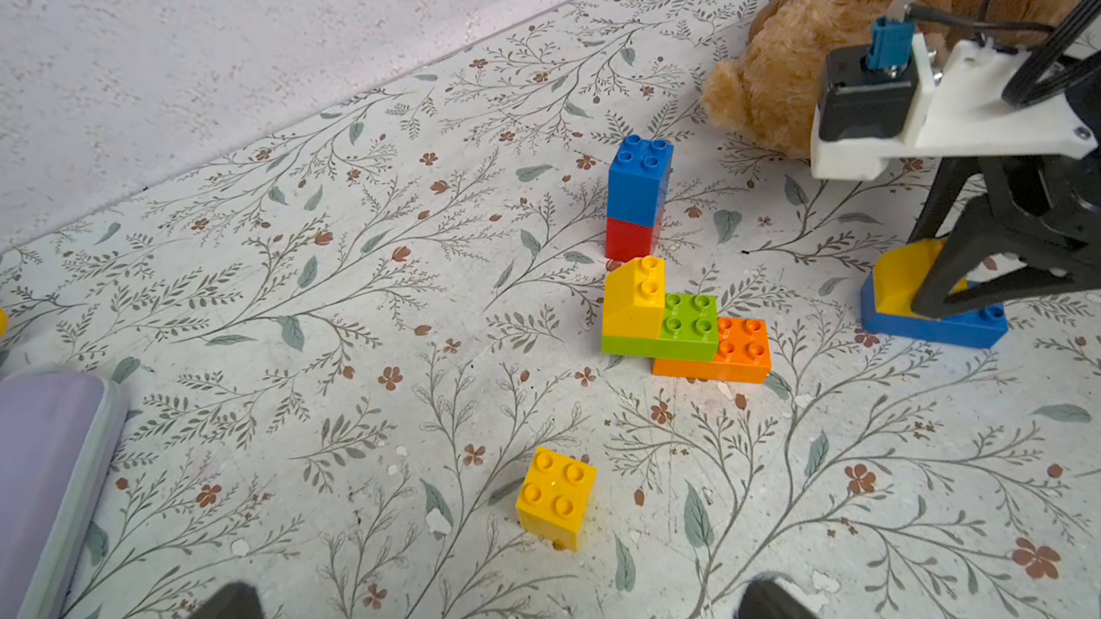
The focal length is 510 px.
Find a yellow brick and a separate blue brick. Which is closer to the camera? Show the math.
Yellow brick: at (559, 480), depth ≈ 24.8 cm
Separate blue brick: at (646, 158), depth ≈ 30.7 cm
Depths: 24.8 < 30.7
Closer to the camera: yellow brick
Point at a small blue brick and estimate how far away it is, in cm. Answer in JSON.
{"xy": [974, 328], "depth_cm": 28.5}
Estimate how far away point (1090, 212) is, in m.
0.20
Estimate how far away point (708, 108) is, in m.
0.40
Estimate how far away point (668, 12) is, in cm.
54.3
